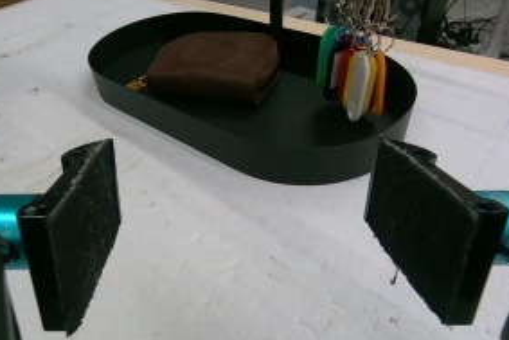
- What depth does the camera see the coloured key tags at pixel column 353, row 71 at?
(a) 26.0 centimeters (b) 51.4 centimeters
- (a)
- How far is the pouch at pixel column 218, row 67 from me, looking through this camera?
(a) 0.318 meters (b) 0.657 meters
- (a)
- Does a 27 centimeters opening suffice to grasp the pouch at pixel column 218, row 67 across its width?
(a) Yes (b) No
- (a)
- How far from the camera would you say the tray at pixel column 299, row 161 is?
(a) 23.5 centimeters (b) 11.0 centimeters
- (a)
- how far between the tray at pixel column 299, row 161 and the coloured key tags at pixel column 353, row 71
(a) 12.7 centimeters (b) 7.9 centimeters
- (b)
